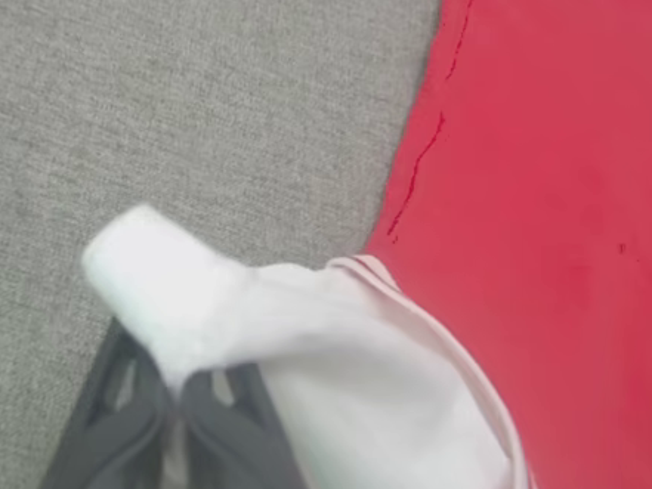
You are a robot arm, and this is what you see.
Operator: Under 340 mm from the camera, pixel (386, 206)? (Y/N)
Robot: Y
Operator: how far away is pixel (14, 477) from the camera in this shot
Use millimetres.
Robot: 154
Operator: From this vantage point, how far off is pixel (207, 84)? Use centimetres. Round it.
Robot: 23
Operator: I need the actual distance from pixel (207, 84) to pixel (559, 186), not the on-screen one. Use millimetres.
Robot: 127
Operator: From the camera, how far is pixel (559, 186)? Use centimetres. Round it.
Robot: 27
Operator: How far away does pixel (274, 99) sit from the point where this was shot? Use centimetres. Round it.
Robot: 23
